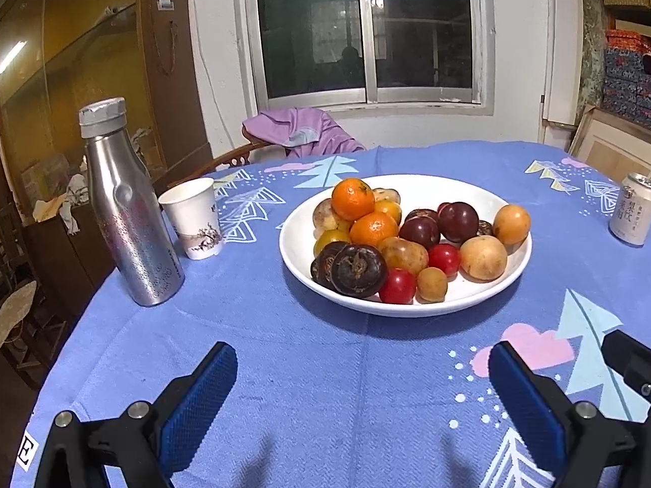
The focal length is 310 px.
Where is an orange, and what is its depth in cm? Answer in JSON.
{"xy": [354, 199], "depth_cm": 29.8}
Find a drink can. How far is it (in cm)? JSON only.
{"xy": [624, 220], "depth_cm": 30.1}
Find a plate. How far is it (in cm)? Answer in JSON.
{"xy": [418, 190], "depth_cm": 39.7}
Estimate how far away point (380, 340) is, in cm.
23.3
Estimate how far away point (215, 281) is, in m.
0.306
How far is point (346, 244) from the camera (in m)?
0.247
